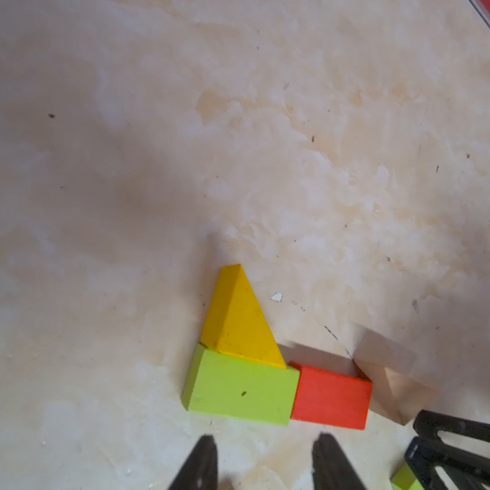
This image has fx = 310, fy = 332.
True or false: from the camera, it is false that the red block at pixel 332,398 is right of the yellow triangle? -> False
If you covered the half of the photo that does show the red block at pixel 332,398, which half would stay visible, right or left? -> Left
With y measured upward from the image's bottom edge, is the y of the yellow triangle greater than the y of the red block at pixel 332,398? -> Yes
